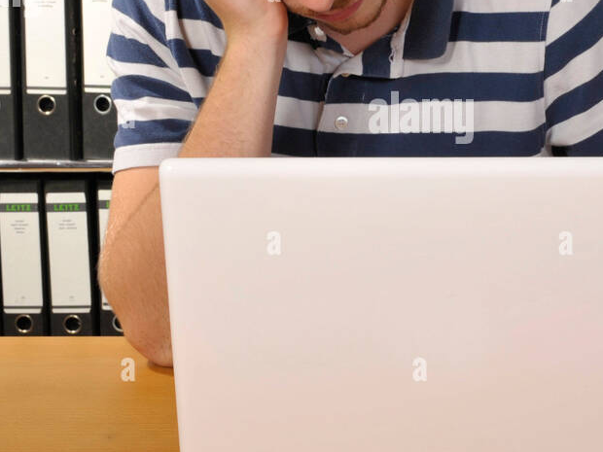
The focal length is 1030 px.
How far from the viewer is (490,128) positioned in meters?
1.15

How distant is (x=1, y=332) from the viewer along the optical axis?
6.33ft

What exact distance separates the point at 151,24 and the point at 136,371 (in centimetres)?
42

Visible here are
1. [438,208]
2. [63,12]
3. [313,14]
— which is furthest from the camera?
[63,12]

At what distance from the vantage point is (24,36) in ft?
6.03

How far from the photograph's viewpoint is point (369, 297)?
0.61 metres

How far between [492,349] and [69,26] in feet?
4.52

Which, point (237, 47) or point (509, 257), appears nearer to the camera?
point (509, 257)

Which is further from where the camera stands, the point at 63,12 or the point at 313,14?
the point at 63,12

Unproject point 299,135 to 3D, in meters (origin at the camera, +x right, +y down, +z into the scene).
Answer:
(0.00, -0.10, 1.18)

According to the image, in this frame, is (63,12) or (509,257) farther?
(63,12)

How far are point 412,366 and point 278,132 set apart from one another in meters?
0.60

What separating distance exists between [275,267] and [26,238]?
4.57 feet

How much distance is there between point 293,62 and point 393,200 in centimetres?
60

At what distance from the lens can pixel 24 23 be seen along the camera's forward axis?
1.83 metres

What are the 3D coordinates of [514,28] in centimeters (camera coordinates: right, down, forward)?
(24, -22, 112)

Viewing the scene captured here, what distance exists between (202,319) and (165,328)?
31 centimetres

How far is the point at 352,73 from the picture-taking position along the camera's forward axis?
1130mm

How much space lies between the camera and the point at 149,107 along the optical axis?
1.11 meters

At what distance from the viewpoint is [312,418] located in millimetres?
638

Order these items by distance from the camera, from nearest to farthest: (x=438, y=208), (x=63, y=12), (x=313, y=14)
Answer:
(x=438, y=208)
(x=313, y=14)
(x=63, y=12)

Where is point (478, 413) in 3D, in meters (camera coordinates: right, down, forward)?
(0.11, 0.11, 0.62)

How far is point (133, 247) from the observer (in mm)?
993
